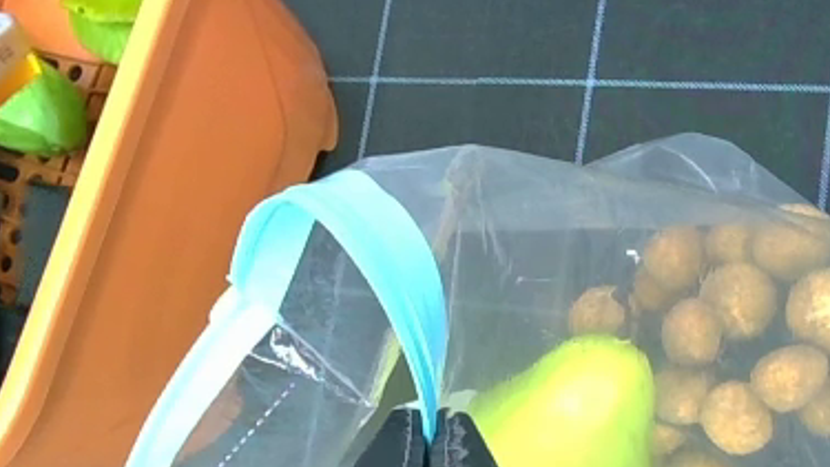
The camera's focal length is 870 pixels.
(1) Was the camera aimed too far left to have the green toy pear at column 565, row 428 centred?
A) no B) yes
Solution: B) yes
(2) Would the green toy pear at column 565, row 428 have to move rightward in the picture to reach its centre?
A) no B) yes
Solution: A) no
